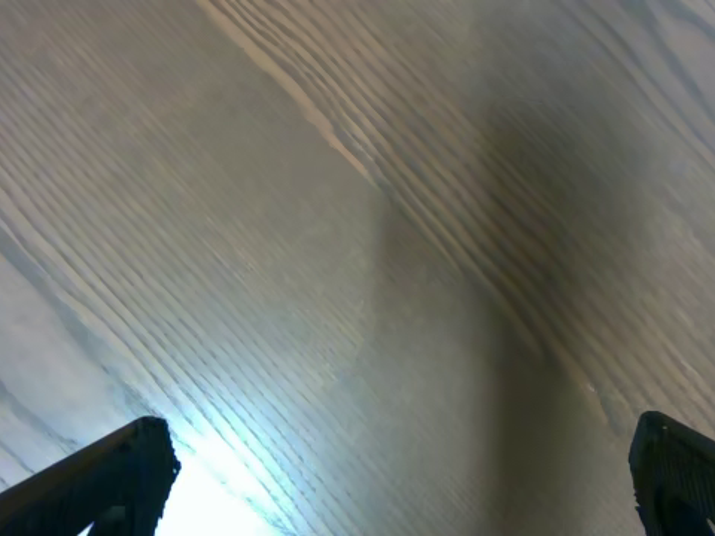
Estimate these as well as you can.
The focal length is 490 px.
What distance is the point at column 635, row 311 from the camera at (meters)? ~0.313 meters
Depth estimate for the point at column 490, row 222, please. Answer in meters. ~0.316 meters
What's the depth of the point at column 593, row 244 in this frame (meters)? ~0.318 meters
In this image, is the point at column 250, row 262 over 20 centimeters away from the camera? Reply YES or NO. YES
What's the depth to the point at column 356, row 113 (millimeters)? ~322 millimeters
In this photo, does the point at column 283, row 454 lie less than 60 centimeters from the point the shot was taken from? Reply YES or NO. YES
